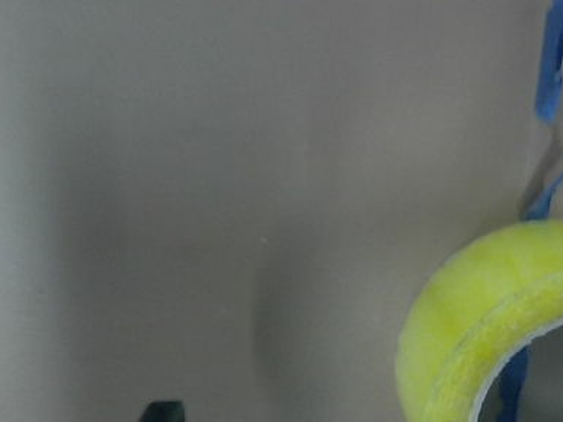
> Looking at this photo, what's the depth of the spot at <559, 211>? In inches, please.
9.3 in.
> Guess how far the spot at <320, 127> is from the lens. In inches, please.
9.1 in.
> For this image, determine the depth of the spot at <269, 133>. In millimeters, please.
231 mm.
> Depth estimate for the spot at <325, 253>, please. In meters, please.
0.241 m.
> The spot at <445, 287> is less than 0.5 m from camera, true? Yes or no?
Yes.
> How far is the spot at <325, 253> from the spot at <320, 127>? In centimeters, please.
4.4 cm.
